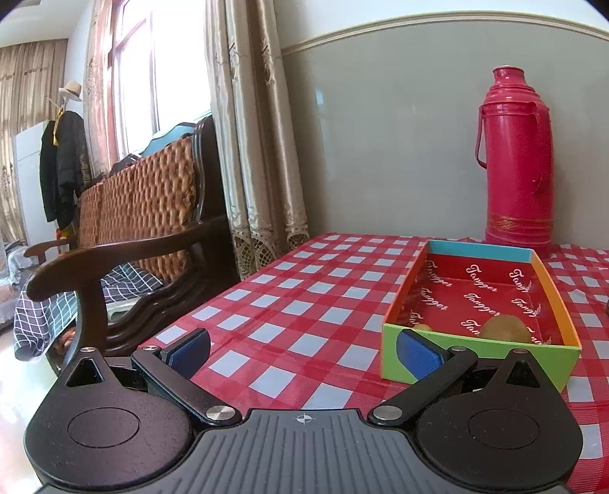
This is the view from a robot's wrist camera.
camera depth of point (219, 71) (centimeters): 61.1
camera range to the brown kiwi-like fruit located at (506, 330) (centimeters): 19.1
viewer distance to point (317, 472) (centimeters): 4.3
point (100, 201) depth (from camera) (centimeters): 127.1
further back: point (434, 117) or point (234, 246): point (234, 246)
